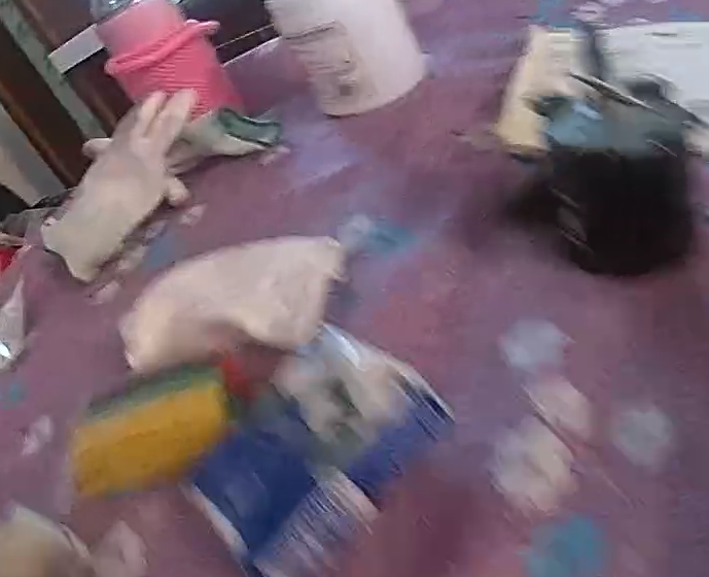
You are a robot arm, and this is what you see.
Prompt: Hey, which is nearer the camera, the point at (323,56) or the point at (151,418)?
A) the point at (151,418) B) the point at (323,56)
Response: A) the point at (151,418)

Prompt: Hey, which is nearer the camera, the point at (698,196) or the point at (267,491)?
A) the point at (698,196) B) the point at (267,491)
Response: B) the point at (267,491)

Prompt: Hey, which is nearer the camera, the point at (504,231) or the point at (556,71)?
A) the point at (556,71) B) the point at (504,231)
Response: B) the point at (504,231)

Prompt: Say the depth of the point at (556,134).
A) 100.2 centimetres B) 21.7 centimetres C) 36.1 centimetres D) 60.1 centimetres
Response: B) 21.7 centimetres

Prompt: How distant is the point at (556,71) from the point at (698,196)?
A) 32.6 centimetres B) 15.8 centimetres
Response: B) 15.8 centimetres

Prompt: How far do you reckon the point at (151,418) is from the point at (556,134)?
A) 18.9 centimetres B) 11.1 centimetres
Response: A) 18.9 centimetres

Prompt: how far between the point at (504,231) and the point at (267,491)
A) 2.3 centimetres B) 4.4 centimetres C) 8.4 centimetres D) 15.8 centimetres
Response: D) 15.8 centimetres

